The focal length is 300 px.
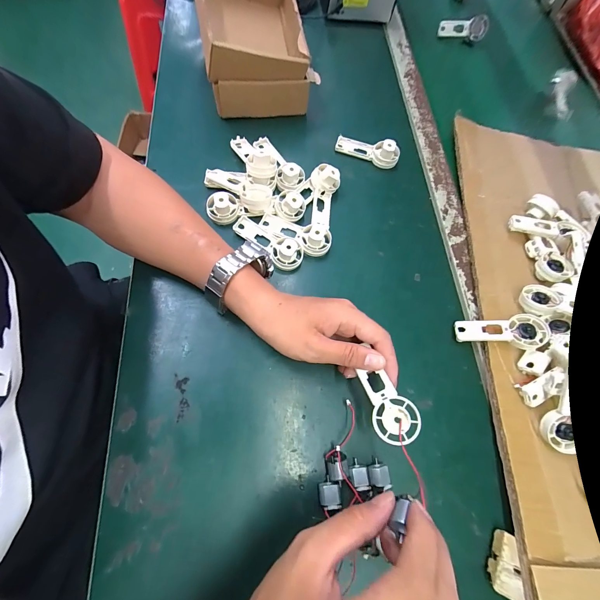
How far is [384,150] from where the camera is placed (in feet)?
1.435

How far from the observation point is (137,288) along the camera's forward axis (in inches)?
13.60

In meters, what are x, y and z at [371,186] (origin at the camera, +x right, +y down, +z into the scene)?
(0.102, -0.162, 0.432)

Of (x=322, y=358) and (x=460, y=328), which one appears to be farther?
(x=460, y=328)

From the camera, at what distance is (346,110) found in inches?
20.03

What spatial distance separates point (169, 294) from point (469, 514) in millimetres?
388

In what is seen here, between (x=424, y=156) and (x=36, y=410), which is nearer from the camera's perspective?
(x=36, y=410)

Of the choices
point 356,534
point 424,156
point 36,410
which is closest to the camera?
point 356,534

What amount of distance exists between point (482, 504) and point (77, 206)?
1.691ft

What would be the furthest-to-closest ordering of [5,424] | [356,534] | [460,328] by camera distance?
[460,328]
[5,424]
[356,534]

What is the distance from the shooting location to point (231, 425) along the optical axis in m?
0.309

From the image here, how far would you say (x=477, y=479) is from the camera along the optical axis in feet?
1.021

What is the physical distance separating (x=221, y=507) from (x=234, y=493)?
0.051 ft

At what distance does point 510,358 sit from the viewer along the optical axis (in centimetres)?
34.9

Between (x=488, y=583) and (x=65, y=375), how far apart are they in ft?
1.478

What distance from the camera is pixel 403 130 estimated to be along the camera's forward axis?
19.50 inches

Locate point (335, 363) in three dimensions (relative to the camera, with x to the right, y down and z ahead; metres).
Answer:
(0.033, 0.059, 0.281)

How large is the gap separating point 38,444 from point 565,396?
0.500m

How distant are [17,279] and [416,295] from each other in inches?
15.83

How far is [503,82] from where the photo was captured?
831 millimetres

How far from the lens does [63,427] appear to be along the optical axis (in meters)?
0.305

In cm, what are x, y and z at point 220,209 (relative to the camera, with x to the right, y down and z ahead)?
(-9.7, -11.1, 37.0)

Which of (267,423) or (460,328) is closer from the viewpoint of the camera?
(267,423)
